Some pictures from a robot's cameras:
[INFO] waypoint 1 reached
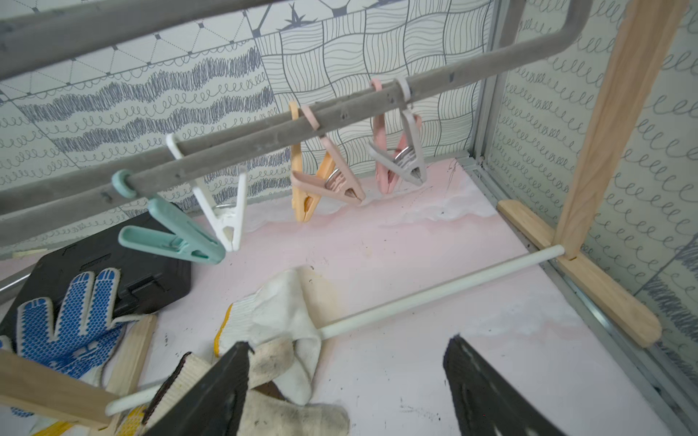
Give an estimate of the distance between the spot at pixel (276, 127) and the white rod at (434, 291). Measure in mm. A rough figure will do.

About 281 millimeters, straight-line.

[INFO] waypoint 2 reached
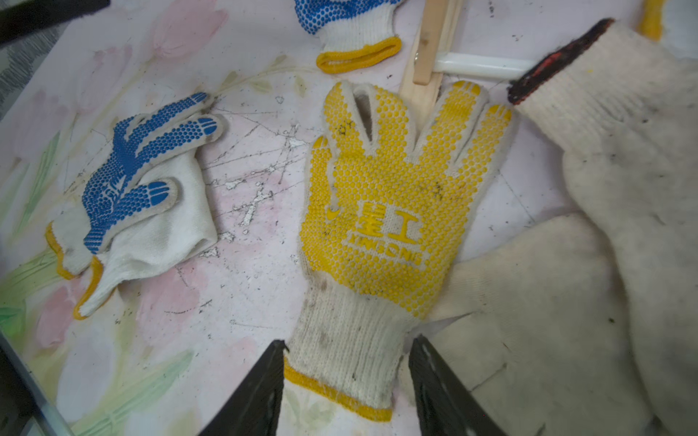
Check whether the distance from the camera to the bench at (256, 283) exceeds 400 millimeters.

Nope.

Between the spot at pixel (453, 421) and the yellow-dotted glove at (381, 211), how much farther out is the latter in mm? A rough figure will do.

94 millimeters.

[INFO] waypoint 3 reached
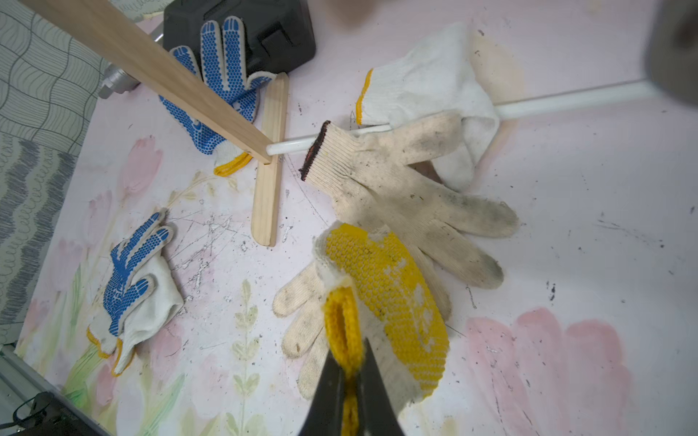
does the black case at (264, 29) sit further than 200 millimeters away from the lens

Yep.

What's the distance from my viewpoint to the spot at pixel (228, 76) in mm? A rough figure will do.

325 millimeters from the camera.

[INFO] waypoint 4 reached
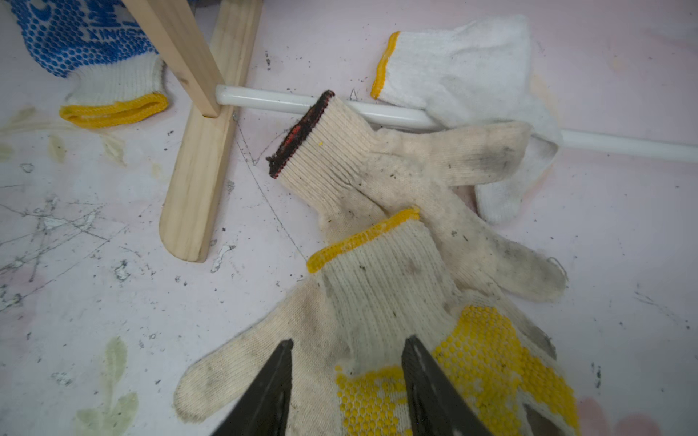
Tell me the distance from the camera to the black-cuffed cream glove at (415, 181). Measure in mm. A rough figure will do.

About 153 millimeters.

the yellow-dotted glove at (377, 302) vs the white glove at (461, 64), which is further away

The white glove is the more distant one.

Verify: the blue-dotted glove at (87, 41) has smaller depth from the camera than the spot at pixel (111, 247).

Nope.

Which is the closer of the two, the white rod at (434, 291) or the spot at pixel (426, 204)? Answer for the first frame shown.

The white rod at (434, 291), it seems.

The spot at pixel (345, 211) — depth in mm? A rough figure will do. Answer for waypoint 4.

The spot at pixel (345, 211) sits about 163 millimeters away.

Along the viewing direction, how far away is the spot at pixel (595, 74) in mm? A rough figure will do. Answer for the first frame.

Around 289 millimeters.

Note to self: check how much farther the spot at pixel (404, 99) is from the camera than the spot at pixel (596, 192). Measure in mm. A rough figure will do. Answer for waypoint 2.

Just about 54 millimeters.

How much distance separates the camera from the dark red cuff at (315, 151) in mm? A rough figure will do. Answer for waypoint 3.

Around 268 millimeters.

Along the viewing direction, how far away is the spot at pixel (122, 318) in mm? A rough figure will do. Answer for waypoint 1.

323 millimeters, roughly.

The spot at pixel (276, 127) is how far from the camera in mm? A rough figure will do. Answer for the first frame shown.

132 millimeters, roughly.

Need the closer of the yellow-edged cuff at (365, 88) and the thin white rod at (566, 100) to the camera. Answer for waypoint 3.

The closer one is the thin white rod.

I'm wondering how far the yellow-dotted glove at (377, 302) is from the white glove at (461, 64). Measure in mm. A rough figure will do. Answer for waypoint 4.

I'd say 165 millimeters.

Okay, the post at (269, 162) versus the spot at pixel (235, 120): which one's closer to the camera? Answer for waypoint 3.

I'd say the spot at pixel (235, 120).

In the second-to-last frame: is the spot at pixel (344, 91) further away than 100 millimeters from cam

Yep.

